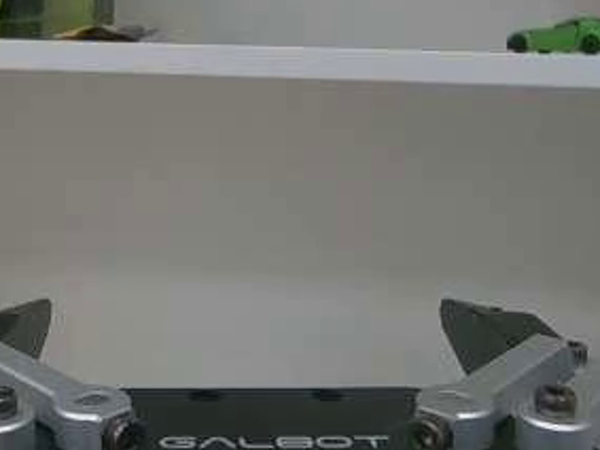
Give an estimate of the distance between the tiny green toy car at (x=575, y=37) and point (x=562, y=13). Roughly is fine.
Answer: 18 cm.
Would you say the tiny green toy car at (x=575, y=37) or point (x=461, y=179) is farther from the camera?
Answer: Point (x=461, y=179).
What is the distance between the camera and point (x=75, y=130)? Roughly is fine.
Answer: 73 cm.
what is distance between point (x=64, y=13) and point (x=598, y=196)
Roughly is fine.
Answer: 47 cm.
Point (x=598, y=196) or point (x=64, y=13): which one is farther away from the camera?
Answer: Point (x=598, y=196).
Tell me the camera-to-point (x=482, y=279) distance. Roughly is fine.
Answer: 76 cm.
